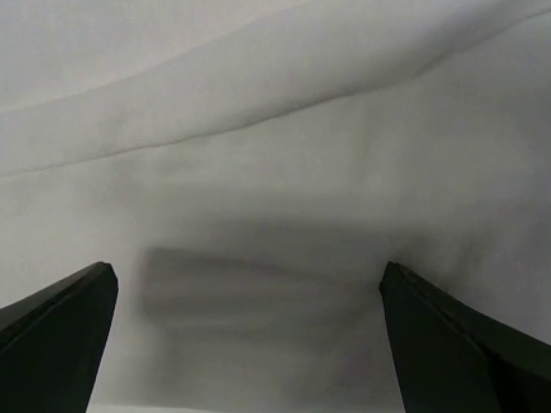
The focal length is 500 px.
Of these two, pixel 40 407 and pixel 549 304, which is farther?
pixel 549 304

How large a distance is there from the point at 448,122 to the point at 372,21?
1.25 inches

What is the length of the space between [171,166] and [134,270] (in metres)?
0.04

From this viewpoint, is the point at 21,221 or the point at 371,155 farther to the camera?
the point at 21,221

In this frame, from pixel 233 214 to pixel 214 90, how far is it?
1.45 inches

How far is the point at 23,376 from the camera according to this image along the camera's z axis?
0.09m

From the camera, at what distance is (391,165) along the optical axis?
13.6cm

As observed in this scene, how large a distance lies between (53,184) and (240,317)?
7.6 centimetres

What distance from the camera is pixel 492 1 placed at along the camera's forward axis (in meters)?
0.12

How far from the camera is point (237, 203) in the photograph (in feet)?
0.49

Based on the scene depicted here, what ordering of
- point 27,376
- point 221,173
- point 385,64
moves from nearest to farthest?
point 27,376, point 385,64, point 221,173

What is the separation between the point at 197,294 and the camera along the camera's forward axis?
16.5cm

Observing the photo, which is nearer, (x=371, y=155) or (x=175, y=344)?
(x=371, y=155)

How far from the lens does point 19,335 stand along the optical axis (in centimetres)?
9.2

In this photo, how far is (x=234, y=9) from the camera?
5.21 inches

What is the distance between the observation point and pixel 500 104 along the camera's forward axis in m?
0.12

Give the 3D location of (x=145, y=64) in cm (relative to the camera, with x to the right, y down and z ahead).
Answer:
(-3.7, -4.0, 14.3)

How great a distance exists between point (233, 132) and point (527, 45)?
7.7cm

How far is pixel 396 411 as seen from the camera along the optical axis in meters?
0.16

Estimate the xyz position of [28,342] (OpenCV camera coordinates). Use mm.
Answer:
(-48, 26, 95)

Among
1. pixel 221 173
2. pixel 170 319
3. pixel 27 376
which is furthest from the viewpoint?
pixel 170 319

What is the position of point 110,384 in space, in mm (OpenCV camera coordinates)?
(-63, 68, 189)

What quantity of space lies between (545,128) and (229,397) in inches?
5.19
